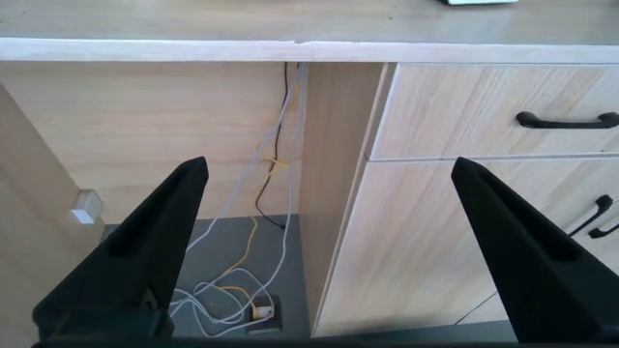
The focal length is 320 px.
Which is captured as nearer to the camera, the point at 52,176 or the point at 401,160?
the point at 401,160

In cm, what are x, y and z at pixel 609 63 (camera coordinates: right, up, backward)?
(29.4, 11.8, -30.5)

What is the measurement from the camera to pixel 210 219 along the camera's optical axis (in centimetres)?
122.8

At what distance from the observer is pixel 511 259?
0.310 ft

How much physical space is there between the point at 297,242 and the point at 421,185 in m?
0.801

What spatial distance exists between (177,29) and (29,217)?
88.9 centimetres

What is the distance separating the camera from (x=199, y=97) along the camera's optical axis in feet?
2.735

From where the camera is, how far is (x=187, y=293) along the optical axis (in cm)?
105.7

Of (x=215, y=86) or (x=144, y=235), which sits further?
(x=215, y=86)

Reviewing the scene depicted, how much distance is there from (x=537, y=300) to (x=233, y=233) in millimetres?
1170

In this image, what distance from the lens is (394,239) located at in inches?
21.90

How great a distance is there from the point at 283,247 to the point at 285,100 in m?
0.558

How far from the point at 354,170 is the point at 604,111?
294mm

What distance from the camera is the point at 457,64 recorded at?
28.4 centimetres

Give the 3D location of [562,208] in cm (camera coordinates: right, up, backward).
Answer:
(44.2, -4.2, -54.5)

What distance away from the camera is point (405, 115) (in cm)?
32.7

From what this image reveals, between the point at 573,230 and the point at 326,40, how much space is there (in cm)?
66.7

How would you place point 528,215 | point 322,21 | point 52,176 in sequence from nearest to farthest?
1. point 528,215
2. point 322,21
3. point 52,176

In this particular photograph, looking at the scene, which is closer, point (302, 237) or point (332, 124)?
point (332, 124)

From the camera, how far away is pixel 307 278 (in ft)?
3.381

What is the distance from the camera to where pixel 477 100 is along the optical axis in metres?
0.321

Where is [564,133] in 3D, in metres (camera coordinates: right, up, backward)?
(0.313, 0.061, -0.382)

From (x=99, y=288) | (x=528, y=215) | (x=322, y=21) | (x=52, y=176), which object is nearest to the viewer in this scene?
(x=99, y=288)
